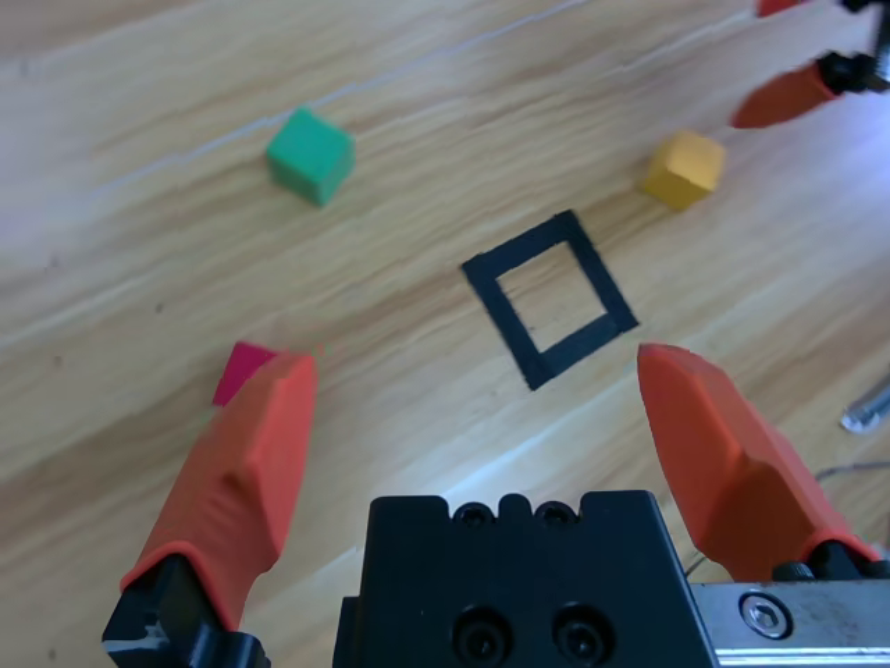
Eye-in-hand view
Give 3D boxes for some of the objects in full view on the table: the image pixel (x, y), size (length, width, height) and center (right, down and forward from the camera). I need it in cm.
green cube: [310, 156], [4.6, 4.5, 4.0], [-8.7, -11.1, 36.3] cm
yellow cube: [687, 167], [4.7, 4.3, 3.8], [17.7, -12.3, 41.8] cm

